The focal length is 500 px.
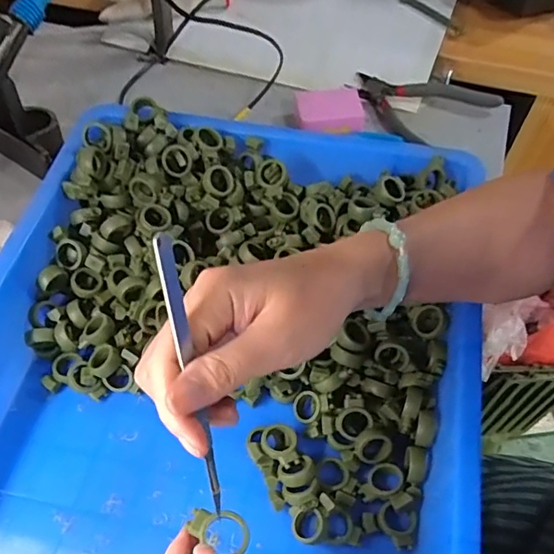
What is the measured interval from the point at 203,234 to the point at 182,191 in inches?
1.61

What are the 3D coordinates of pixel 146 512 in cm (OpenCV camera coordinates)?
(-9.7, 17.3, 33.0)

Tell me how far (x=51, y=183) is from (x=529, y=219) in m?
0.39

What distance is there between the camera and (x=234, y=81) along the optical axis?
0.72 meters

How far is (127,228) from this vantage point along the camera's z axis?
44.7 cm

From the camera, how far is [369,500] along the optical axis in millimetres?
338

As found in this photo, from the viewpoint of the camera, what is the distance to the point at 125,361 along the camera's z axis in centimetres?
39.1

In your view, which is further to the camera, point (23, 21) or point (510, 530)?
point (23, 21)

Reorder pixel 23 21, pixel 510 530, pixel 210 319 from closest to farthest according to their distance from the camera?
pixel 210 319
pixel 510 530
pixel 23 21

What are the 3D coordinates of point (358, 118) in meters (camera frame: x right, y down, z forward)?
(0.092, -0.169, 0.634)

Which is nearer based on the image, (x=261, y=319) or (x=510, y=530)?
(x=261, y=319)

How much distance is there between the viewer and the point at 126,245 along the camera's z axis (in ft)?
1.45

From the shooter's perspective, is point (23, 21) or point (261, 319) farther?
point (23, 21)

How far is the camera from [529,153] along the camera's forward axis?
799 millimetres

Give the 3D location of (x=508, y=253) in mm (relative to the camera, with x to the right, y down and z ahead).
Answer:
(150, -10, 341)

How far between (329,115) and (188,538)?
0.51 metres

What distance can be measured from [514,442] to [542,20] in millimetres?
845

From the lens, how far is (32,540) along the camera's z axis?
31.8 centimetres

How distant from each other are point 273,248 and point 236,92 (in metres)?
0.32

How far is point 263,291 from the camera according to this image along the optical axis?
240 millimetres

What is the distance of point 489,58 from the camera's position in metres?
0.75

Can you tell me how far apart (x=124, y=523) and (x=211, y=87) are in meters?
0.56

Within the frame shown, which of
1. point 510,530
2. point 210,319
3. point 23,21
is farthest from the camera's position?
point 23,21
